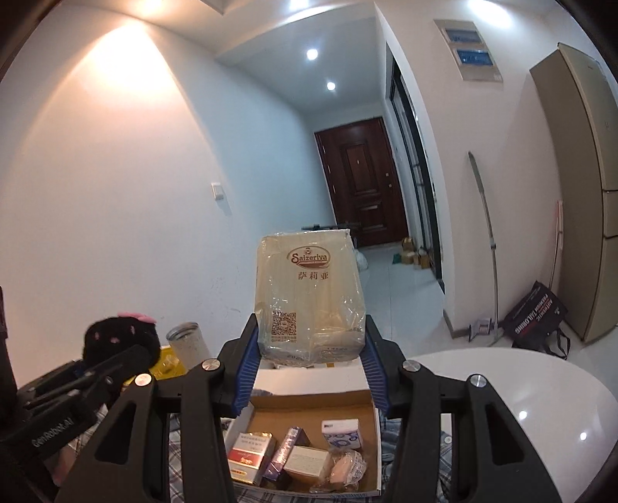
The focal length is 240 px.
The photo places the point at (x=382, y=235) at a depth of 3.9 meters.
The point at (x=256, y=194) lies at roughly 1.7 meters from the camera.
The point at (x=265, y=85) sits 2.1 meters from the camera.
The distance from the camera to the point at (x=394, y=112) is 2.5 meters.
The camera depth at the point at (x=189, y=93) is 1.0 meters.
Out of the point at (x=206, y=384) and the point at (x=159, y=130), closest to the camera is the point at (x=206, y=384).
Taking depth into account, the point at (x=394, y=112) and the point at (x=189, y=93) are 2.5 meters apart.
